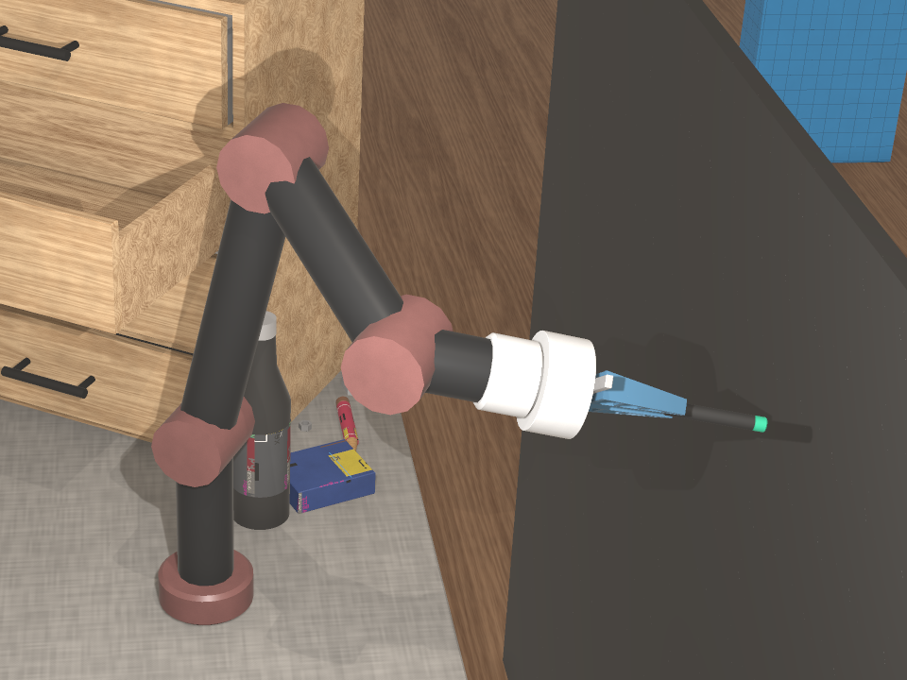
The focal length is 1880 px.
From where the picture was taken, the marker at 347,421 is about two hundred eight centimetres away.
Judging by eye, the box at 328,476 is one hundred ninety-six centimetres from the camera.
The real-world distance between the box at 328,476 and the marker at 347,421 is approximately thirteen centimetres.
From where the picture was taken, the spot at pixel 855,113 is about five hundred centimetres away.
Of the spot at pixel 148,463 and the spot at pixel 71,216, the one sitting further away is the spot at pixel 148,463.
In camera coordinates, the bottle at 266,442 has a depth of one hundred eighty-seven centimetres.
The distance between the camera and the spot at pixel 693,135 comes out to one hundred ninety-eight centimetres.
